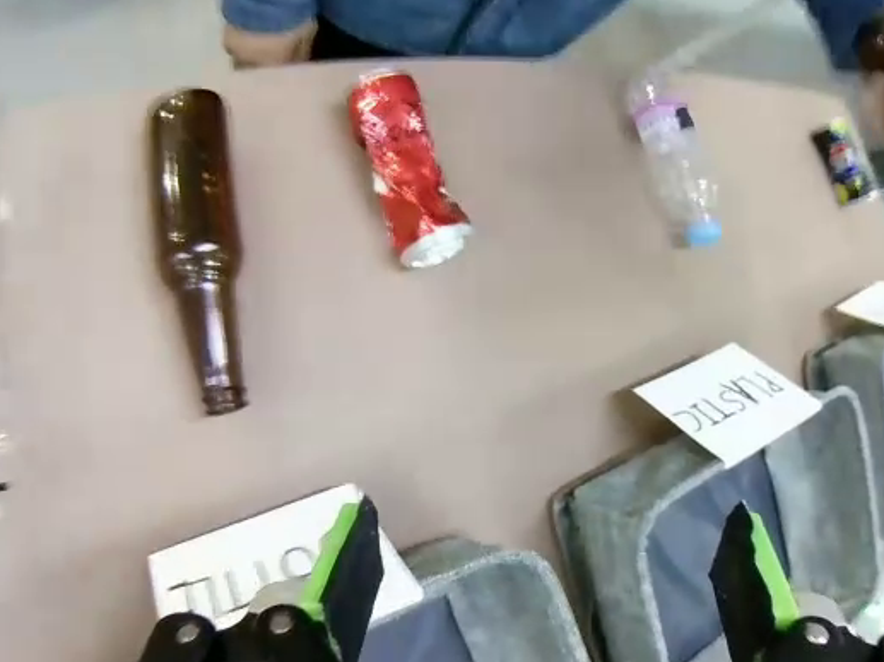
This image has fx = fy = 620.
Verify: width of the red can at pixel 406,168 > 3 centimetres? Yes or no?
yes
The red can at pixel 406,168 from the Pepsi can at pixel 845,161, distance, in centimetres? Round it. Leave out the unit.
66
Which one is farther, camera-wise: the Pepsi can at pixel 845,161 or the red can at pixel 406,168?
Pepsi can
